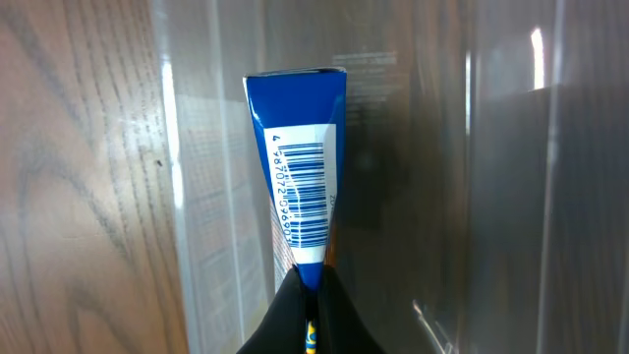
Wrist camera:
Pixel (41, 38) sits 190 millimeters from the camera.
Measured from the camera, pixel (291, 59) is 180 millimeters away.
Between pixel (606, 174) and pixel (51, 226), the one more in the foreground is pixel (606, 174).
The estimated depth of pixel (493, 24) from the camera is 170 millimeters.
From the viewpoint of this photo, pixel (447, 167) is 183 millimeters away.
